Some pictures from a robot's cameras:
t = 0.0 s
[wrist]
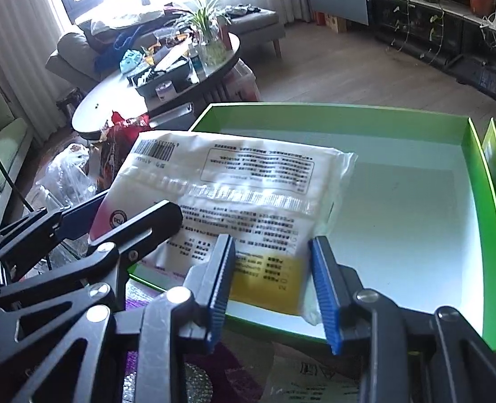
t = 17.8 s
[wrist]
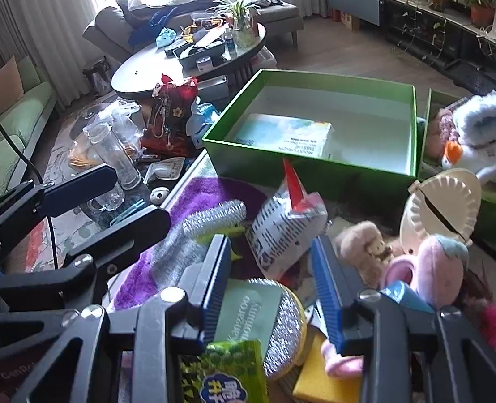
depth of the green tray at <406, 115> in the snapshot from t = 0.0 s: 21 cm.
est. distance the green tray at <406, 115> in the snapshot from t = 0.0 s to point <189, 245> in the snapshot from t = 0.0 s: 21 cm.
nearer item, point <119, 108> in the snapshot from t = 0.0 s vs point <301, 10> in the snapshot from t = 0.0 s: Point <119, 108> in the snapshot from t = 0.0 s.
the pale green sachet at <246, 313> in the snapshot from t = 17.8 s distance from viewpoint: 24 cm.
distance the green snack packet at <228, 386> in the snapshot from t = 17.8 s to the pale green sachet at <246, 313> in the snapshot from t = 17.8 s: 7 cm.
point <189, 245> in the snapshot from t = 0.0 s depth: 14 cm.
